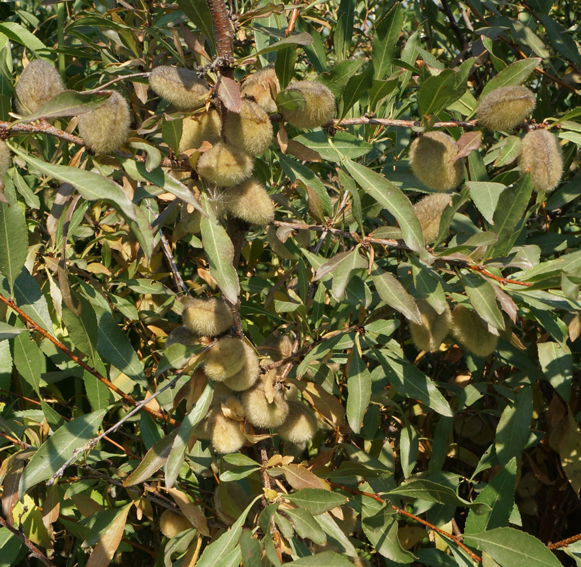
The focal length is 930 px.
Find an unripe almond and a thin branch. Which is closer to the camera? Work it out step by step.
Unripe almond: at (542, 160), depth ~ 37.3 cm
Thin branch: at (410, 517), depth ~ 41.2 cm
Depths: 37.3 < 41.2
Closer to the camera: unripe almond
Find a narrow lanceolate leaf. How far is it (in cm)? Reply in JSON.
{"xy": [84, 183], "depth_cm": 32.0}
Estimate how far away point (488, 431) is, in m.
0.524
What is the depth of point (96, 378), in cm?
42.1
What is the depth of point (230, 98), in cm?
33.9
